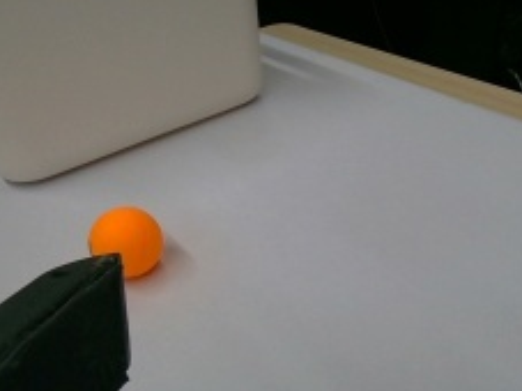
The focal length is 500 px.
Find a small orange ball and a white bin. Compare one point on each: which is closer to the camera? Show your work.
Small orange ball: pixel (127, 233), depth: about 27.2 cm
White bin: pixel (83, 51), depth: about 34.9 cm
Depths: 27.2 < 34.9
Closer: small orange ball
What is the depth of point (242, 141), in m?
0.415
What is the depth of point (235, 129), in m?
0.434
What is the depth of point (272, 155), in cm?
39.4
